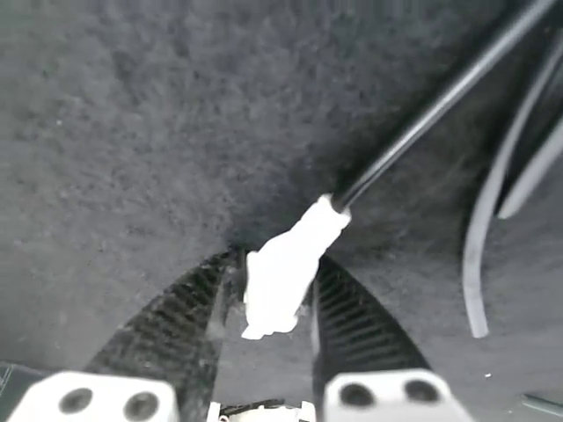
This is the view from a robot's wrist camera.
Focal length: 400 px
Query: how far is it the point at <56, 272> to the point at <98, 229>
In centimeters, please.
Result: Approx. 3.7 centimeters.
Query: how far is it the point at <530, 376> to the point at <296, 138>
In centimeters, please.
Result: Approx. 15.6 centimeters.
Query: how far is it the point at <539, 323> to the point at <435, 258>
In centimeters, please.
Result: Approx. 5.1 centimeters.
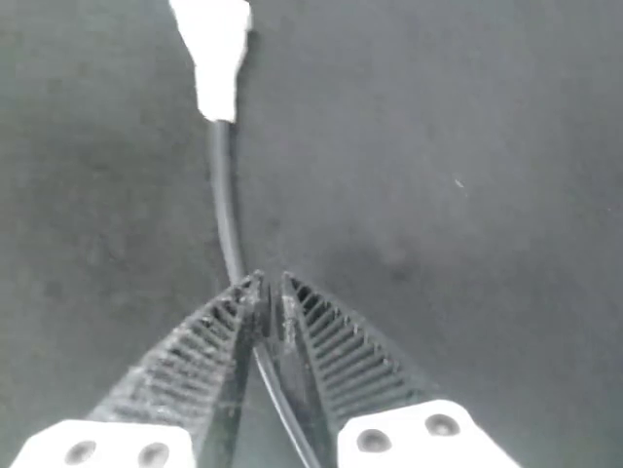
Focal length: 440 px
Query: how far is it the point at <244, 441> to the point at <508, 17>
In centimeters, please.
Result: Approx. 17.3 centimeters.
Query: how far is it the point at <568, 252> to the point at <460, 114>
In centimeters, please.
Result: Approx. 6.0 centimeters.
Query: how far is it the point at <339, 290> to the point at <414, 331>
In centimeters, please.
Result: Approx. 2.9 centimeters.
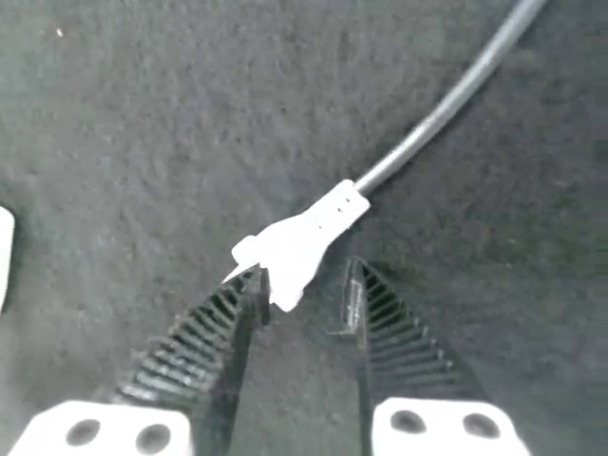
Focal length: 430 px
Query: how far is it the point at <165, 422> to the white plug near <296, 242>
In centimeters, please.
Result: Approx. 5.6 centimeters.
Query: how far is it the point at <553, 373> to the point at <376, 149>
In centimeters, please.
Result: Approx. 7.8 centimeters.
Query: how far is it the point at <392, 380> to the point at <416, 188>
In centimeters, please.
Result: Approx. 5.1 centimeters.
